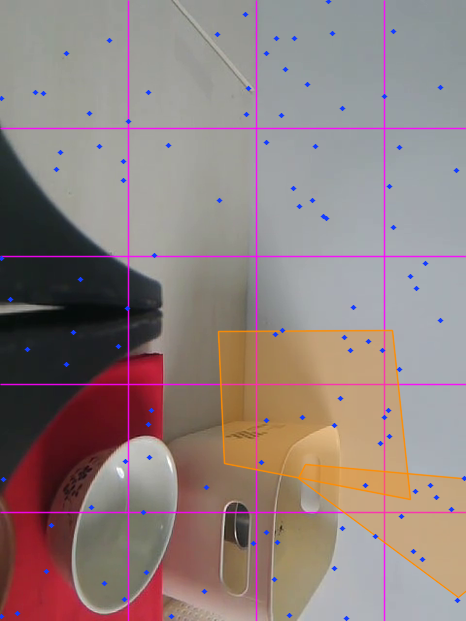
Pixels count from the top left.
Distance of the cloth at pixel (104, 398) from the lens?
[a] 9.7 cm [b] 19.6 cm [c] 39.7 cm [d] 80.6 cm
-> [c] 39.7 cm
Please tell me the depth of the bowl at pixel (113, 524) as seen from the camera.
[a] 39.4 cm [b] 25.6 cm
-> [a] 39.4 cm
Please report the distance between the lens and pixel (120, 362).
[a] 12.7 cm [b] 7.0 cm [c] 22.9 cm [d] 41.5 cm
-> [d] 41.5 cm
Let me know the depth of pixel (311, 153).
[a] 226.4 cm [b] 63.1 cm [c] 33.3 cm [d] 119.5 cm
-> [b] 63.1 cm
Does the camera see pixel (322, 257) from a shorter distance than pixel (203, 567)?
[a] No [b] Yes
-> [a] No
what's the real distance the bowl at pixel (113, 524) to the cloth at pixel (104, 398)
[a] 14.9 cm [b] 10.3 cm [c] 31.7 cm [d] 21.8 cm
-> [b] 10.3 cm
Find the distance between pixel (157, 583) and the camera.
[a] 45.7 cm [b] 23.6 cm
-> [a] 45.7 cm
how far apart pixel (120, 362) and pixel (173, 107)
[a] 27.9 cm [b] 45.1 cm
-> [a] 27.9 cm
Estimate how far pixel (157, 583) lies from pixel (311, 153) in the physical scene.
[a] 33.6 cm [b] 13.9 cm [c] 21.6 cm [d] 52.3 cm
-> [d] 52.3 cm
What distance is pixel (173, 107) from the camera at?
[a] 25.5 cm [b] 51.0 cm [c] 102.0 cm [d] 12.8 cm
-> [b] 51.0 cm
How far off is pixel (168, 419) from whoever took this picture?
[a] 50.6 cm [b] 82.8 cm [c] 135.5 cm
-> [a] 50.6 cm
